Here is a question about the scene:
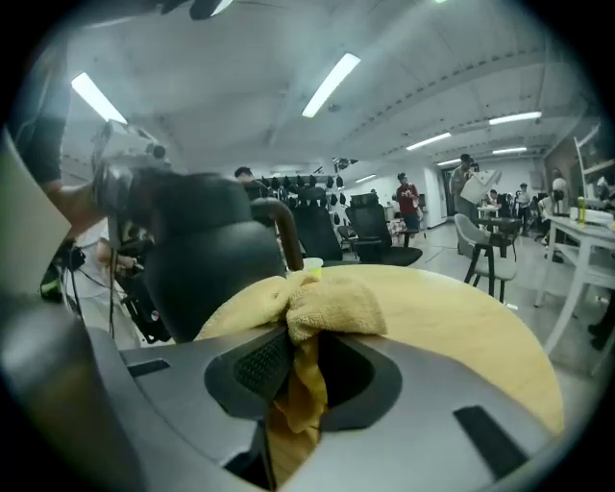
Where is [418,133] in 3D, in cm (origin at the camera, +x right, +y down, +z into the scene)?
(300.6, -312.3, 270.8)

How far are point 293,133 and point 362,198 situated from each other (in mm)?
2375

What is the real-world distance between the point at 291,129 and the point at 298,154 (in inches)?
47.17

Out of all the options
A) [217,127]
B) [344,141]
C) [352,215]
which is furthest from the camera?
[344,141]

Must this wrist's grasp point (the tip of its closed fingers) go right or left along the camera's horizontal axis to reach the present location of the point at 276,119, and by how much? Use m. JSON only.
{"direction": "left", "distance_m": 0.566}

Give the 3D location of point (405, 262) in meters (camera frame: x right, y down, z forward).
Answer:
(0.879, 0.125, 1.142)

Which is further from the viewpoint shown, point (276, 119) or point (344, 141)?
point (344, 141)

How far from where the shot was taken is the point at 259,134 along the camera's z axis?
8.201ft

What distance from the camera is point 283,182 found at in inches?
104.27

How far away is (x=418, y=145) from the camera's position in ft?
8.842

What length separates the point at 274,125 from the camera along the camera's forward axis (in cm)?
228.3

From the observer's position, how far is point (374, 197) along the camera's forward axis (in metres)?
1.704

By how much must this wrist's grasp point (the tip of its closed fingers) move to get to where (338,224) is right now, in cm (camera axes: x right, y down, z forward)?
(75.1, -62.5, 322.1)

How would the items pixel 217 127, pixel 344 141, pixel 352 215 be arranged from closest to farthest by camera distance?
pixel 352 215, pixel 217 127, pixel 344 141

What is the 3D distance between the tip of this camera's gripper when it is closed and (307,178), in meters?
3.128

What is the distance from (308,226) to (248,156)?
3.469 meters

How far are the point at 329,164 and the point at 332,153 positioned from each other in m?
0.430

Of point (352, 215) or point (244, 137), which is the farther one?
point (244, 137)

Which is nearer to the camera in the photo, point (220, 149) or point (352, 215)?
point (352, 215)

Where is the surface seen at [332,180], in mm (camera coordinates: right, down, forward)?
(566, -1551, 3073)

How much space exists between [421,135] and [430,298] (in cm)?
516.4

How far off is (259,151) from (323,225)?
3.261 meters

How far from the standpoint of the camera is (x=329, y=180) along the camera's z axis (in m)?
3.061

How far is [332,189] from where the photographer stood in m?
3.126

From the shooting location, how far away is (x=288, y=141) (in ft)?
9.901

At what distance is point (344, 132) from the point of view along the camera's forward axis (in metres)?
2.886
